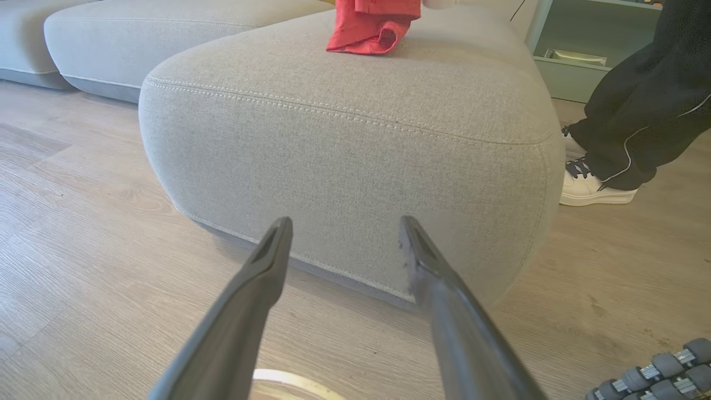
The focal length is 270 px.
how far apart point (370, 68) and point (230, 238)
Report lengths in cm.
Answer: 36.6 cm.
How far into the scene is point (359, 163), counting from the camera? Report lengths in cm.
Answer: 27.6 cm.
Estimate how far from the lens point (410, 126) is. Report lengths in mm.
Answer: 256 mm.
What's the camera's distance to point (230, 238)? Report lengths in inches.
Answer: 18.9 in.
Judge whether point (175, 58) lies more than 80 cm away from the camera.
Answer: No.
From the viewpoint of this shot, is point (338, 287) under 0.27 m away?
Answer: No.
